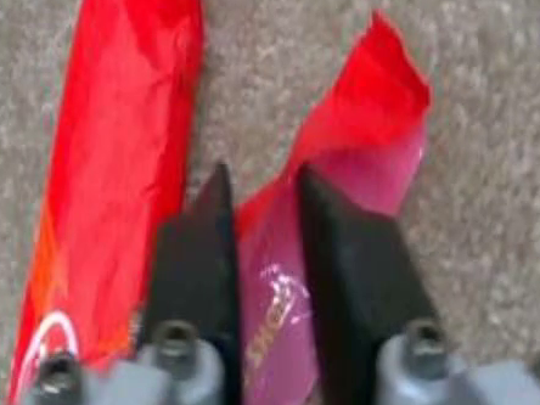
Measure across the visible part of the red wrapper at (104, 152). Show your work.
True span: about 3.6 cm
Edge pixels: (53, 143), (183, 168)
Span in the image = sqrt((183 - 53)^2 + (168 - 143)^2) = 132 px
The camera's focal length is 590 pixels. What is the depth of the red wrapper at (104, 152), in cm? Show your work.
Distance from the camera = focal length * true span / span in the image = 590 * 3.6 / 132 = 16.1 cm
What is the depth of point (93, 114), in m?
0.16
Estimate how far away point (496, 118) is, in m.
0.15
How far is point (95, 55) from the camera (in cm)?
15.9
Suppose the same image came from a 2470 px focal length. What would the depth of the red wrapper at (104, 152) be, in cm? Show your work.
Distance from the camera = focal length * true span / span in the image = 2470 * 3.6 / 132 = 67.4 cm
